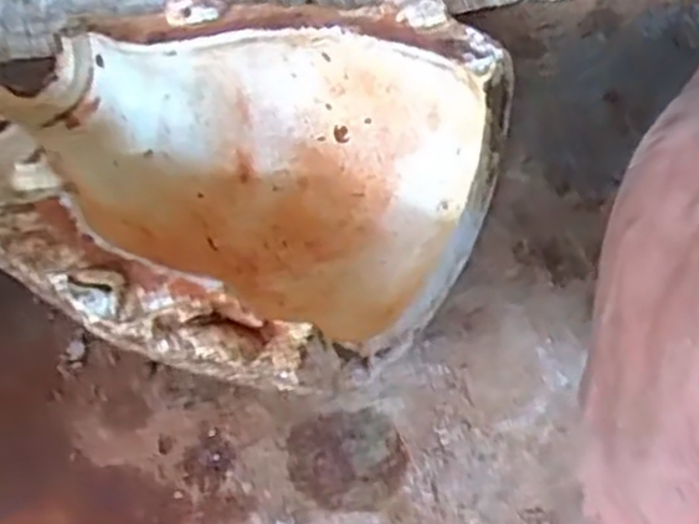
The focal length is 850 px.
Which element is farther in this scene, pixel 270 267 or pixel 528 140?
pixel 528 140

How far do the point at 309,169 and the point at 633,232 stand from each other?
0.608ft

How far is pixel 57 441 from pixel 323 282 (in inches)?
4.96

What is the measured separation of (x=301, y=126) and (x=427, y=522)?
0.617 ft

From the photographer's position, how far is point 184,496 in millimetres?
331

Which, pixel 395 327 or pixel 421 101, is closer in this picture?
pixel 395 327

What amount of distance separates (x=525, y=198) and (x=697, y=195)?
0.592 feet

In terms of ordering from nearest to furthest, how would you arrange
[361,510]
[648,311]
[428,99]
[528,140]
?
[648,311] → [361,510] → [428,99] → [528,140]

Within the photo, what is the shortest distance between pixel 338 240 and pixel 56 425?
5.60 inches

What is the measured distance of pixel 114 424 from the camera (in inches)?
13.82

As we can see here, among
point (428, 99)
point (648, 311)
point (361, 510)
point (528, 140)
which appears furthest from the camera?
point (528, 140)

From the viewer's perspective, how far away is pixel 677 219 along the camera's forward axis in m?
0.241

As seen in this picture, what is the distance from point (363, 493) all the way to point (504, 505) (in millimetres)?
56

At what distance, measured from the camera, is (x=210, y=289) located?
10.70 inches

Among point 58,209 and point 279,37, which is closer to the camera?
point 58,209

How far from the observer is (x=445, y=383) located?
360mm

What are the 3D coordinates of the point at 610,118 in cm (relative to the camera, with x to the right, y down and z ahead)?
(14.1, -7.7, 45.6)

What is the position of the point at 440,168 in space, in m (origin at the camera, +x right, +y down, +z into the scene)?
(0.039, -0.040, 0.363)

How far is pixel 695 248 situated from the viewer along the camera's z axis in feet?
0.750

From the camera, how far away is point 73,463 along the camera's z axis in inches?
13.45

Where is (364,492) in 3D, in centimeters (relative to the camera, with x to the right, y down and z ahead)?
(0.6, 9.0, 32.9)

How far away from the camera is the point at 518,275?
39.1cm

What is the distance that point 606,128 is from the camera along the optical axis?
1.480 ft
